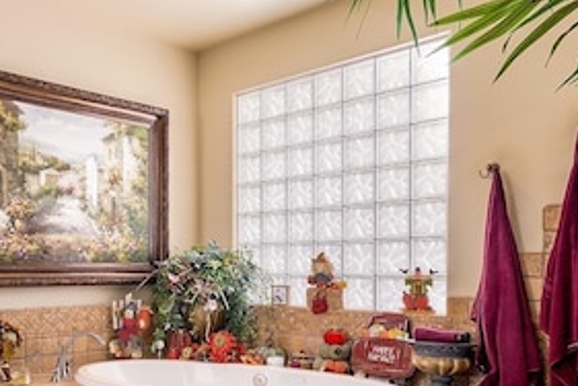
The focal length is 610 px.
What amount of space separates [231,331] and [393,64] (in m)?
1.76

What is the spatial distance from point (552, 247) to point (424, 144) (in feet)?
2.83

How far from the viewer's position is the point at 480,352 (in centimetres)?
300

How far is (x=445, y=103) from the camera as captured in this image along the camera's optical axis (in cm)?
343

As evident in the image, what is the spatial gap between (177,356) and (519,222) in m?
1.92

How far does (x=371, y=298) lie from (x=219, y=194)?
4.24 ft

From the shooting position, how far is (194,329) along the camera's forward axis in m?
3.71

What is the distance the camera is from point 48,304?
3.27 metres

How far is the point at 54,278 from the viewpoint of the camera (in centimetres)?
325

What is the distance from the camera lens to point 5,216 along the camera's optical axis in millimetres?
3046

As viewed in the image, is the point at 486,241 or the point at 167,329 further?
the point at 167,329

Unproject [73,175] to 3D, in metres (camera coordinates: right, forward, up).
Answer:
(-1.25, 3.43, 0.11)

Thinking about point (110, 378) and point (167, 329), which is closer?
point (110, 378)

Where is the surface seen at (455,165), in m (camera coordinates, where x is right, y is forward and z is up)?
(0.78, 3.31, 0.11)

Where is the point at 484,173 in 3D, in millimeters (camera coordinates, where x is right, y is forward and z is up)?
(880, 3192, 69)

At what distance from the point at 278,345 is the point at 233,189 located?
1101 millimetres

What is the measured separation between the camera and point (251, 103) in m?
4.21

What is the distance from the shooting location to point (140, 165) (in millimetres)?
3864

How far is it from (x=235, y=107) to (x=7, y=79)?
61.9 inches

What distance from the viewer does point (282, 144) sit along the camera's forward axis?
404 cm
